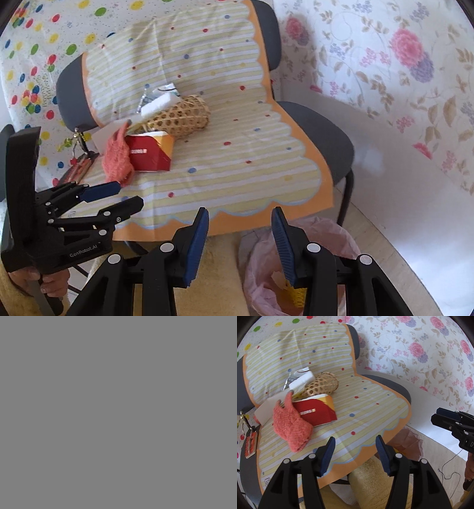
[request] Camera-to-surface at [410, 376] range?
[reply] 54.3 cm.
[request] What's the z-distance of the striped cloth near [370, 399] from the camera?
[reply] 31.7 cm.
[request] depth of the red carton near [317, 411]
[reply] 21.3 cm.
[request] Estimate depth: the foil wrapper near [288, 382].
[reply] 28.6 cm.
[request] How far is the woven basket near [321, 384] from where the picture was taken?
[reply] 26.1 cm.
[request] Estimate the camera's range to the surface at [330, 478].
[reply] 14.7 cm.
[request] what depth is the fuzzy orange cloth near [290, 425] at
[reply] 17.3 cm.
